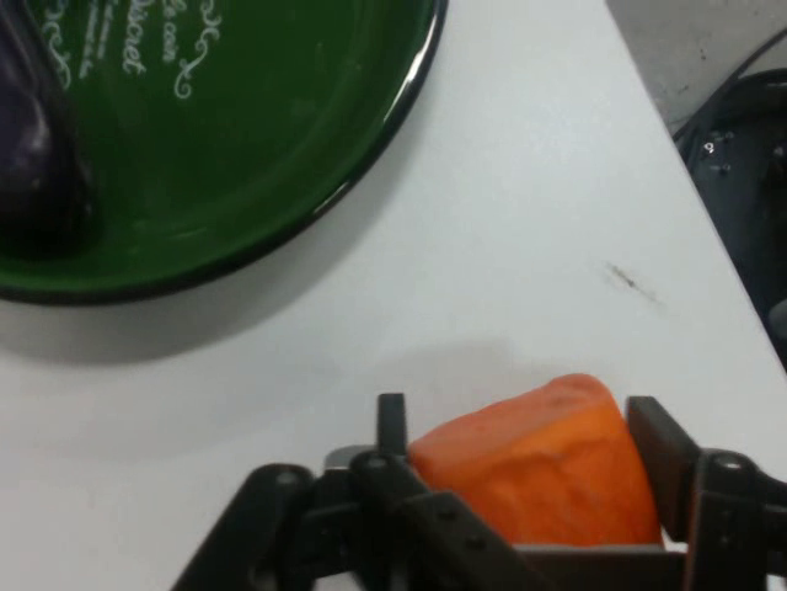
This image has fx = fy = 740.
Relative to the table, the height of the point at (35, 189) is 3.7cm.
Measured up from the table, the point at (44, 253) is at 1.8cm.
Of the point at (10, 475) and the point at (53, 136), the point at (53, 136) is higher.
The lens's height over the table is 23.6cm.
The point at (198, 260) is 3.0cm above the table.
